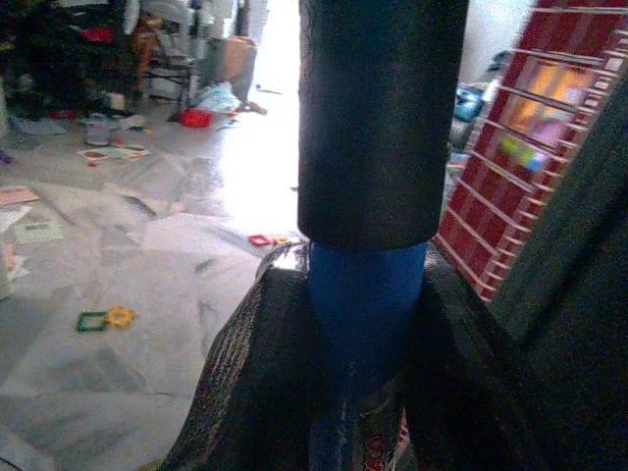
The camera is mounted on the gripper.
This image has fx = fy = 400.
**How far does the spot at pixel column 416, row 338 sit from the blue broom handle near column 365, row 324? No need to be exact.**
It's about 1 cm.

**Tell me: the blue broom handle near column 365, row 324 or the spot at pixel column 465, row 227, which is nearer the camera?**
Should be the blue broom handle near column 365, row 324.

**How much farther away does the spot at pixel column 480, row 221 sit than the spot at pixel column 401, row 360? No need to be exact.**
48 cm farther.

